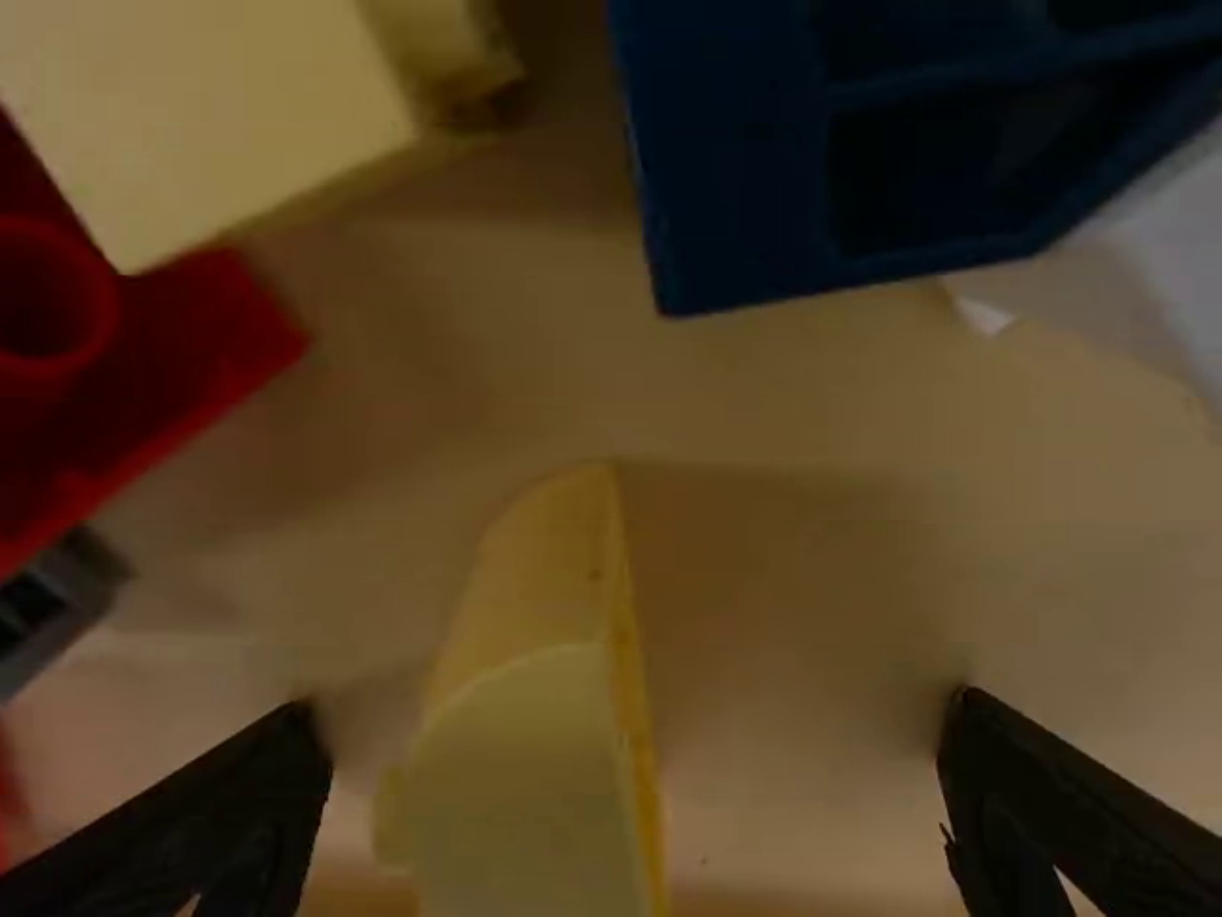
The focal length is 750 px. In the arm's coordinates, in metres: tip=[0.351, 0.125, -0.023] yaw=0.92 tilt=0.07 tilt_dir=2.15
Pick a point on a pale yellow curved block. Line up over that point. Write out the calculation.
Pale yellow curved block: at (537, 767)
Going straight down, the gripper lands at: (631, 735)
Offset right in the picture ≈ -0.007 m
Offset up in the picture ≈ 0.026 m (as if seen from straight overhead; perspective puts the point's pixel below the landing spot)
Picture right, in the arm's axes = (cos(yaw), sin(yaw)) = (cos(0.92), sin(0.92)) = (0.606, 0.796)
Picture up, in the arm's axes = (-sin(yaw), cos(yaw)) = (-0.796, 0.606)
Move = offset right * picture right + offset up * picture up = -0.007 * (0.606, 0.796) + 0.026 * (-0.796, 0.606) = (-0.025, 0.010) m
Goal = tip + move = (0.351, 0.125) + (-0.025, 0.010) = (0.326, 0.135) m
Length of the move = sqrt((-0.025)^2 + 0.010^2) = 0.027 m
Lined up before the move (within 0.02 m)? 0.027 >= 0.02, so no
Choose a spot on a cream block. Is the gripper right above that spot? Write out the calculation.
Cream block: at (212, 115)
Going straight down, the gripper lands at: (631, 735)
Offset right in the picture ≈ -0.021 m
Offset up in the picture ≈ 0.071 m
Picture right, in the arm's axes = (cos(yaw), sin(yaw)) = (cos(0.92), sin(0.92)) = (0.606, 0.796)
Picture up, in the arm's axes = (-sin(yaw), cos(yaw)) = (-0.796, 0.606)
Move = offset right * picture right + offset up * picture up = -0.021 * (0.606, 0.796) + 0.071 * (-0.796, 0.606) = (-0.069, 0.026) m
Goal = tip + move = (0.351, 0.125) + (-0.069, 0.026) = (0.282, 0.151) m
Length of the move = sqrt((-0.069)^2 + 0.026^2) = 0.074 m
Lined up (within 0.02 m)? 0.074 >= 0.02, so no
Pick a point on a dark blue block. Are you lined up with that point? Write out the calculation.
Dark blue block: at (764, 172)
Going straight down, the gripper lands at: (631, 735)
Offset right in the picture ≈ 0.006 m
Offset up in the picture ≈ 0.068 m
Picture right, in the arm's axes = (cos(yaw), sin(yaw)) = (cos(0.92), sin(0.92)) = (0.606, 0.796)
Picture up, in the arm's axes = (-sin(yaw), cos(yaw)) = (-0.796, 0.606)
Move = offset right * picture right + offset up * picture up = 0.006 * (0.606, 0.796) + 0.068 * (-0.796, 0.606) = (-0.050, 0.046) m
Goal = tip + move = (0.351, 0.125) + (-0.050, 0.046) = (0.301, 0.171) m
Length of the move = sqrt((-0.050)^2 + 0.046^2) = 0.068 m
Lined up (within 0.02 m)? 0.068 >= 0.02, so no
